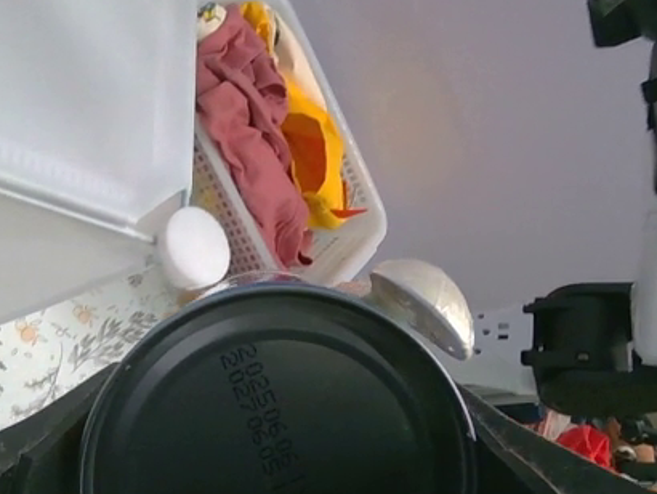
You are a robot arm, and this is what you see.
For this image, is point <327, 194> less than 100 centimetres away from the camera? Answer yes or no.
yes
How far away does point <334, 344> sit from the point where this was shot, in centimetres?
approximately 10.0 centimetres
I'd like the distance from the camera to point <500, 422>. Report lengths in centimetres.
approximately 10.3 centimetres
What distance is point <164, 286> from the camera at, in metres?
approximately 0.651 metres
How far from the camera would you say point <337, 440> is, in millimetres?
approximately 97 millimetres
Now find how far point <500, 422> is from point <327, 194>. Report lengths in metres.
approximately 0.629 metres
